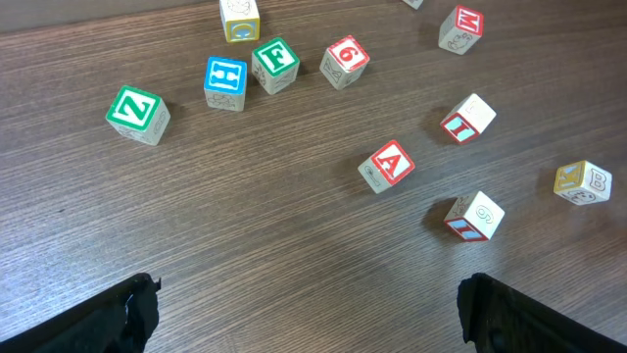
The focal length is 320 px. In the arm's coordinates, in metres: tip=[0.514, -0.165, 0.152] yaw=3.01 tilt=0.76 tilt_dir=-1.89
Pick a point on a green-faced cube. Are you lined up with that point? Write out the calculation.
Green-faced cube: pixel (275, 59)
Where the gripper would land, going straight down: (276, 279)
Gap right in the picture ≈ -0.010 m
Gap up in the picture ≈ 0.170 m
Picture right, in the arm's axes = (cos(yaw), sin(yaw)) = (cos(3.01), sin(3.01)) = (-0.991, 0.131)
Picture up, in the arm's axes = (-sin(yaw), cos(yaw)) = (-0.131, -0.991)
Move = gap right × picture right + gap up × picture up = -0.010 × (-0.991, 0.131) + 0.170 × (-0.131, -0.991) = (-0.012, -0.170) m
Target = tip + move = (0.514, -0.165) + (-0.012, -0.170) = (0.502, -0.335) m
Length of the move = √((-0.012)² + (-0.170)²) = 0.170 m
Lined up (within 0.02 m)? 0.170 ≥ 0.02, so no
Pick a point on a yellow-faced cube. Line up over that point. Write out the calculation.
Yellow-faced cube: pixel (242, 32)
Where the gripper would land, going straight down: (276, 279)
Gap right in the picture ≈ -0.040 m
Gap up in the picture ≈ 0.206 m
Picture right, in the arm's axes = (cos(yaw), sin(yaw)) = (cos(3.01), sin(3.01)) = (-0.991, 0.131)
Picture up, in the arm's axes = (-sin(yaw), cos(yaw)) = (-0.131, -0.991)
Move = gap right × picture right + gap up × picture up = -0.040 × (-0.991, 0.131) + 0.206 × (-0.131, -0.991) = (0.013, -0.209) m
Target = tip + move = (0.514, -0.165) + (0.013, -0.209) = (0.527, -0.374) m
Length of the move = √(0.013² + (-0.209)²) = 0.209 m
Lined up before moving (within 0.02 m)? 0.209 ≥ 0.02, so no
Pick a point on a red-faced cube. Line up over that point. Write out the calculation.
Red-faced cube: pixel (345, 59)
Where the gripper would land, going straight down: (276, 279)
Gap right in the picture ≈ 0.049 m
Gap up in the picture ≈ 0.180 m
Picture right, in the arm's axes = (cos(yaw), sin(yaw)) = (cos(3.01), sin(3.01)) = (-0.991, 0.131)
Picture up, in the arm's axes = (-sin(yaw), cos(yaw)) = (-0.131, -0.991)
Move = gap right × picture right + gap up × picture up = 0.049 × (-0.991, 0.131) + 0.180 × (-0.131, -0.991) = (-0.072, -0.172) m
Target = tip + move = (0.514, -0.165) + (-0.072, -0.172) = (0.442, -0.337) m
Length of the move = √((-0.072)² + (-0.172)²) = 0.186 m
Lined up before moving (within 0.02 m)? 0.186 ≥ 0.02, so no
